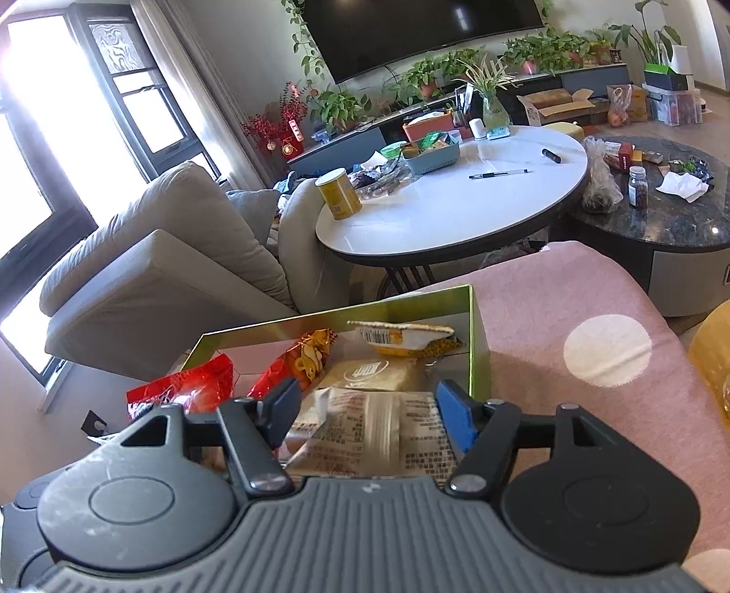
Give me the range from the camera to the yellow packet seen at [406, 338].
=> Around 0.22 metres
From this vantage point, how far off is the spot at pixel [341, 439]?
=> Around 0.12 metres
Distance of the beige sofa seen at [160, 256] relative to the yellow packet seen at [406, 338]?
=> Around 0.39 metres
What distance separates the beige sofa seen at [160, 256] from the camera?
=> Around 0.42 metres
quick check: the spot at pixel [320, 167] or the spot at pixel [132, 163] closer to cam?
=> The spot at pixel [132, 163]
I'm checking: the spot at pixel [398, 310] further than 0.1 metres from the camera?
=> Yes
